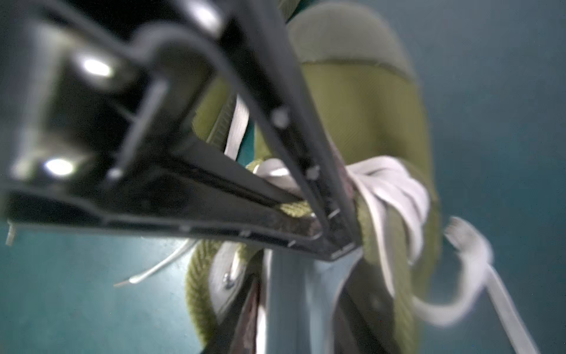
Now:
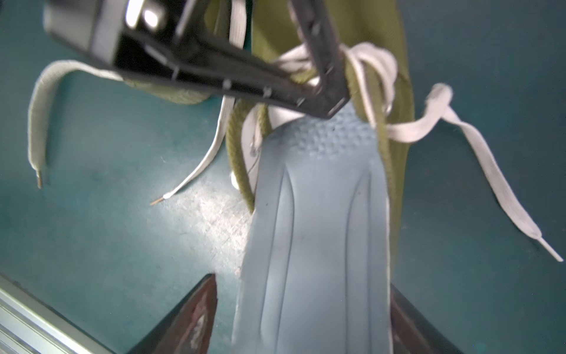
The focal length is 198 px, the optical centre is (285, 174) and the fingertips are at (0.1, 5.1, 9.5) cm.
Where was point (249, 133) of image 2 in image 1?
[223, 265]
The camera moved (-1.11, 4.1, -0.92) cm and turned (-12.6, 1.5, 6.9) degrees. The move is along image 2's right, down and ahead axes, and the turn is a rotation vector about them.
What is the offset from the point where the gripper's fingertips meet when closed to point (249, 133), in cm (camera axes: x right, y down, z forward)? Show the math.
Same point in image 1: (223, 265)
Lens distortion: small, but non-square pixels can throw off triangulation
Depth ≈ 10.0 cm
Right of the camera ≈ -1.8 cm
Down from the camera ≈ -1.9 cm
Offset = (right, down, depth) - fingertips = (-1.8, -1.9, 10.0) - (0.1, 5.1, 9.5) = (-1.9, -7.0, 0.5) cm
Would the fingertips close on that exact spot? no
